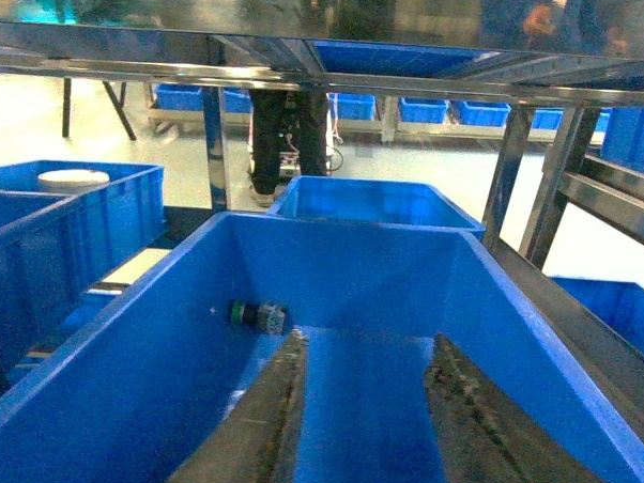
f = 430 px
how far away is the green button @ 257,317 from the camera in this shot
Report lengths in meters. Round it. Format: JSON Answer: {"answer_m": 0.62}
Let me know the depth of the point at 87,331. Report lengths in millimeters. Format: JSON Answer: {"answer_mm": 303}
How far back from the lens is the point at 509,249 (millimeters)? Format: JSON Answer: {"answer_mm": 938}
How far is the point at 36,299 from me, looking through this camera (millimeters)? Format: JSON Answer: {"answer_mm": 558}
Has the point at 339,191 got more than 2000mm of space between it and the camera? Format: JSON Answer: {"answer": false}
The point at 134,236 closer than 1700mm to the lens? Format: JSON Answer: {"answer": true}
